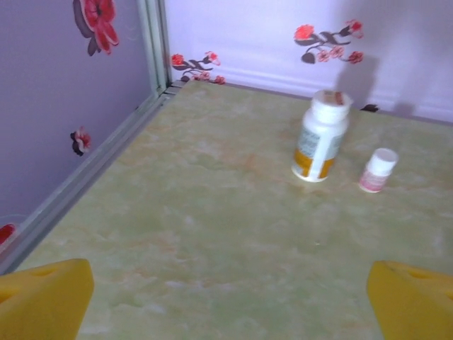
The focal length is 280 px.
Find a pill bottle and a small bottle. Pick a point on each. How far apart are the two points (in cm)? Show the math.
Pill bottle: at (320, 134), depth ≈ 30.4 cm
Small bottle: at (377, 170), depth ≈ 32.0 cm
Gap across the image ≈ 8.1 cm
Depth gap = 32.0 - 30.4 = 1.6 cm
Total distance = sqrt(gap across the image^2 + depth gap^2) = sqrt(8.1^2 + 1.6^2) = 8.3 cm
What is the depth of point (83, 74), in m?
0.389
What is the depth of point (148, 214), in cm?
31.1
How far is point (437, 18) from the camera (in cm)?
39.1
